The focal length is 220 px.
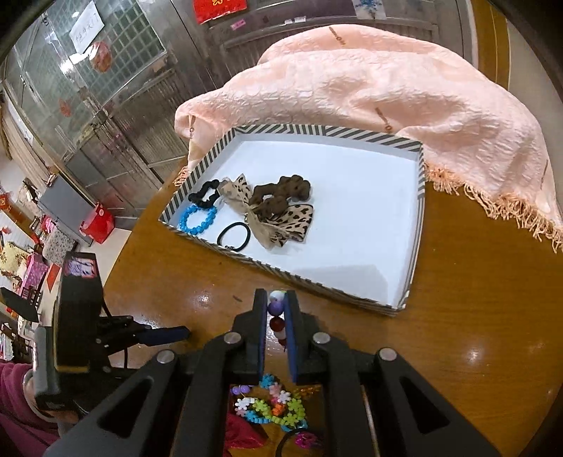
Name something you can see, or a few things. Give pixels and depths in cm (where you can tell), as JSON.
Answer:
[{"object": "blue bead bracelet", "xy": [197, 220]}, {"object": "white floor", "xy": [352, 197], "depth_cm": 24.8}, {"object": "peach fringed scarf", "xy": [387, 98], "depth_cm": 23.0}]

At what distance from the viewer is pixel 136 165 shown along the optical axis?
3.770 ft

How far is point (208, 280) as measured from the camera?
0.255 metres

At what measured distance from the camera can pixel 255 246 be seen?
25.5cm

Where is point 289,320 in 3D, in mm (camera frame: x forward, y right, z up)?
(97, 8, -38)

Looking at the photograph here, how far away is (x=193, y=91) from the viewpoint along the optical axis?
0.624 metres

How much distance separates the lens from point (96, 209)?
188.1 centimetres

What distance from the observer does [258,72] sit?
30.7 cm

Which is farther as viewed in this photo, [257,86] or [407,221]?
[257,86]

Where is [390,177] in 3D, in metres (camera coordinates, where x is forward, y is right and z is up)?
(0.245, 0.156, 0.083)

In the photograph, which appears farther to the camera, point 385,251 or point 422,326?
point 385,251

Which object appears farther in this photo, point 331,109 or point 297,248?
point 331,109

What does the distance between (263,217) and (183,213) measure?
0.152 metres

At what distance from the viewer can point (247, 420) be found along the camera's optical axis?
0.480ft

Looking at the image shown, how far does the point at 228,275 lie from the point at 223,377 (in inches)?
7.63

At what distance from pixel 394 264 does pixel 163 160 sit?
122.5 cm

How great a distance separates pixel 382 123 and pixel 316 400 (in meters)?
0.369

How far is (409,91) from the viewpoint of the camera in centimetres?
19.6
